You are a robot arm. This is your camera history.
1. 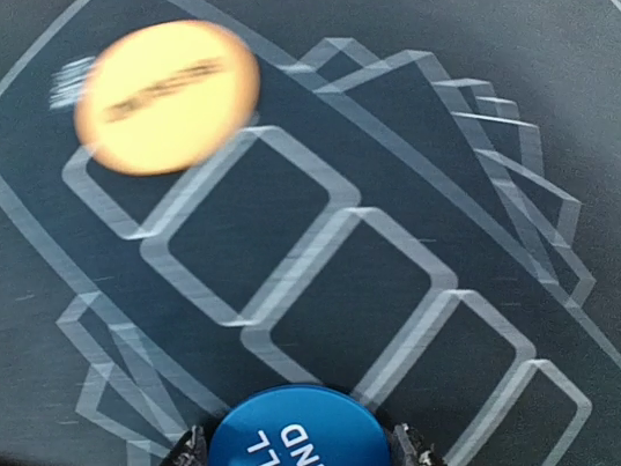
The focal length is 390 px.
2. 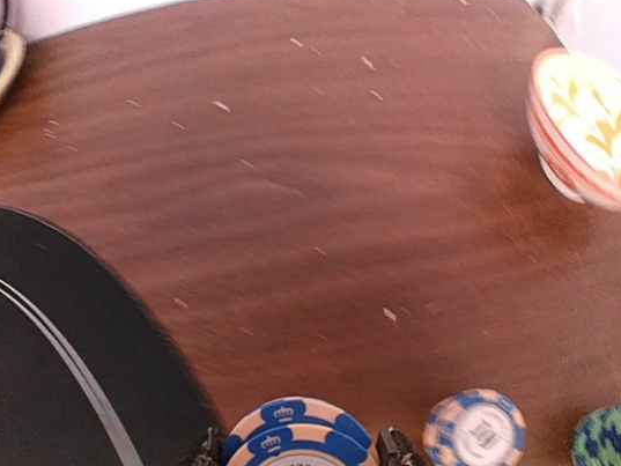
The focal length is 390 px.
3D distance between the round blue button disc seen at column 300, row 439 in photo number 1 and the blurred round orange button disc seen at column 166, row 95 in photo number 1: 9.8 cm
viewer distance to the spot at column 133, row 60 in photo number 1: 10.2 cm
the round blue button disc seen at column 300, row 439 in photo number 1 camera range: 8.7 cm
